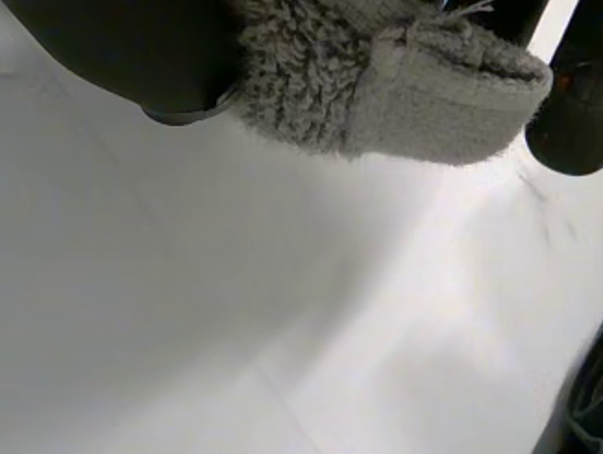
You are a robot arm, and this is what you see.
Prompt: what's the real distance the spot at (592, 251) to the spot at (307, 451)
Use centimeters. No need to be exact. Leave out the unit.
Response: 17

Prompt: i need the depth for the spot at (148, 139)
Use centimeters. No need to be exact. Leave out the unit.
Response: 18

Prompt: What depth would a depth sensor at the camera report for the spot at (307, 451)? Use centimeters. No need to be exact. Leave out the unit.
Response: 17

